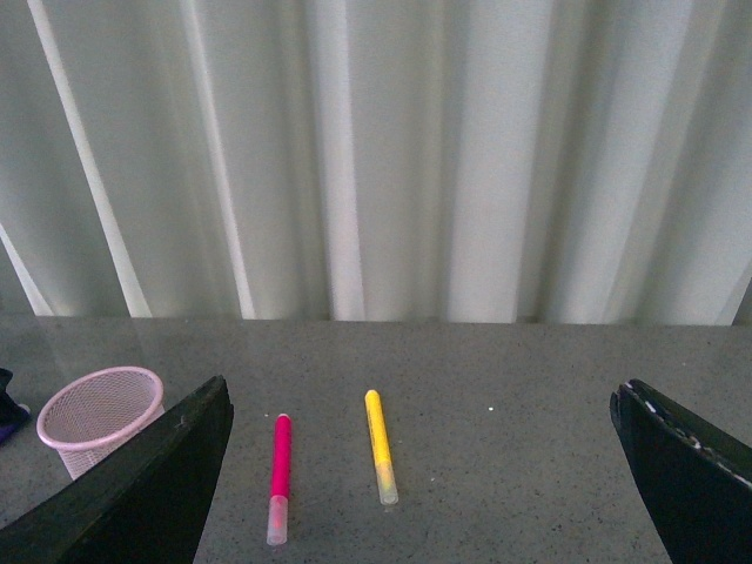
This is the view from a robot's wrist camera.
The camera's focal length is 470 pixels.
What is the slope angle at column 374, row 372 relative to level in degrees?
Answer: 0
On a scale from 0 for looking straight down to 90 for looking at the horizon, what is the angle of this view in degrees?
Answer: 62
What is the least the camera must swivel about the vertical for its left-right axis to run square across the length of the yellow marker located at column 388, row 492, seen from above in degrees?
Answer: 7
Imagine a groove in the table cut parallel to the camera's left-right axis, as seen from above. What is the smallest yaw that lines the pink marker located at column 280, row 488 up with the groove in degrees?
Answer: 83
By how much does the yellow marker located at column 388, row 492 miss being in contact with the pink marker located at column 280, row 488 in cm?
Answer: 8
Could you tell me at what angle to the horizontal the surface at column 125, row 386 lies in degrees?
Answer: 66
